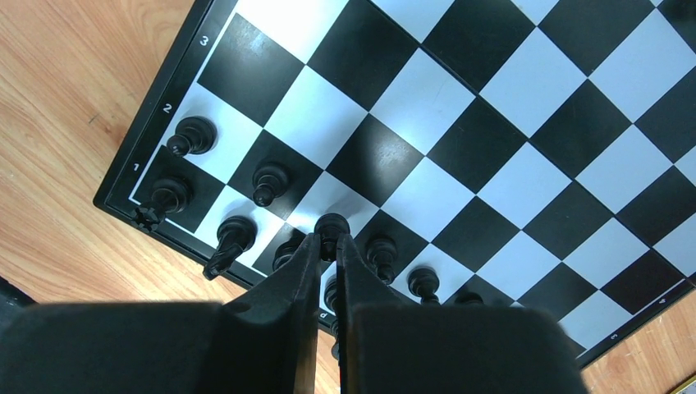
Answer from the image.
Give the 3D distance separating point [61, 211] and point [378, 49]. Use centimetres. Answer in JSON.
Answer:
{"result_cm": 17.6}
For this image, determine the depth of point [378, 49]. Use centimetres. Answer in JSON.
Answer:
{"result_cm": 13.7}
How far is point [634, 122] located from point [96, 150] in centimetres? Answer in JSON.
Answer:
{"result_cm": 24.4}
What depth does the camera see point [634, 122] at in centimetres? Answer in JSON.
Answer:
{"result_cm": 15.0}
